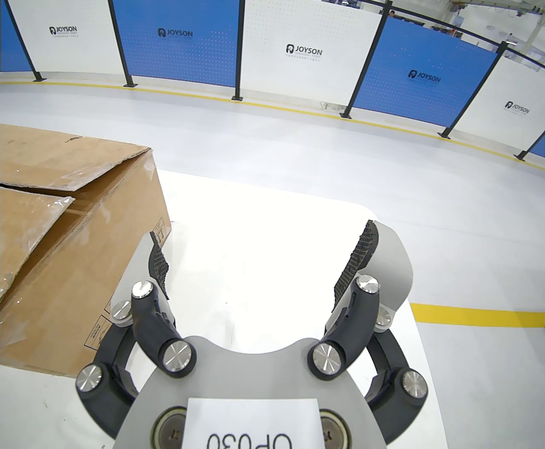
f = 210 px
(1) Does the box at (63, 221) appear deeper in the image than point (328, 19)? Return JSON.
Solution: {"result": false}
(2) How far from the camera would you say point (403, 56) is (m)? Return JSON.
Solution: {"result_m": 2.12}
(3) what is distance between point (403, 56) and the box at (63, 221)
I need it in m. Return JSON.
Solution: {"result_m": 3.21}
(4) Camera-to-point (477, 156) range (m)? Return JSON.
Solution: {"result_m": 2.28}
